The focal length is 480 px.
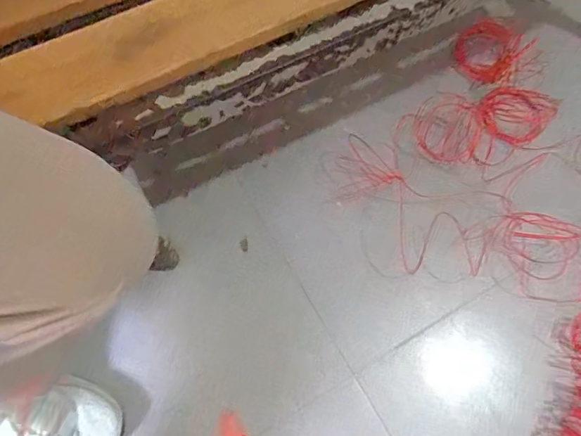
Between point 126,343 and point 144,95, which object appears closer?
point 144,95

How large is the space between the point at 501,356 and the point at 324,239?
0.336 m

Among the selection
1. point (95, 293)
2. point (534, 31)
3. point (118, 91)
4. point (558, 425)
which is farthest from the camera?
point (534, 31)

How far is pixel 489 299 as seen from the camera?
30.86 inches

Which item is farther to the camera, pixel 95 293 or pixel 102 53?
pixel 102 53

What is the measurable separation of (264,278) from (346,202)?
192mm

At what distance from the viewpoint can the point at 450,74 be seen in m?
0.901

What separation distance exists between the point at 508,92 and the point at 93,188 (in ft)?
2.659

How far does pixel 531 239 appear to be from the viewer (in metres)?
0.790

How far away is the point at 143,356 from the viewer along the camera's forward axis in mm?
738

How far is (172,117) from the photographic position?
0.438 m

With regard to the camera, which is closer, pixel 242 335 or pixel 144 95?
pixel 144 95

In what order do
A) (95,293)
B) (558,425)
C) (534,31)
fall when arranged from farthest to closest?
(534,31) > (558,425) > (95,293)

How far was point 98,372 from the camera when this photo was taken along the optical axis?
2.369ft

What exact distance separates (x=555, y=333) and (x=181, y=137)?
2.159ft

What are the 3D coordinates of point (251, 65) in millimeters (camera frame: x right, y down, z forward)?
(-37, -143, 450)

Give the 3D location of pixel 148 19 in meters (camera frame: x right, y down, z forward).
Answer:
(-0.132, -0.185, 0.446)

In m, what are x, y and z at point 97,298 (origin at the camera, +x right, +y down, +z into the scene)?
(-0.140, 0.058, 0.347)

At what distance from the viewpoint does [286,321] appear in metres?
0.774

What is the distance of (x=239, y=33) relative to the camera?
0.448 metres

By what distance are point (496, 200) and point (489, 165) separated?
0.079 m

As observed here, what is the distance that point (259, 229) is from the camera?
0.807 meters

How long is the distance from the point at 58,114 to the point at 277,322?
47.3 cm
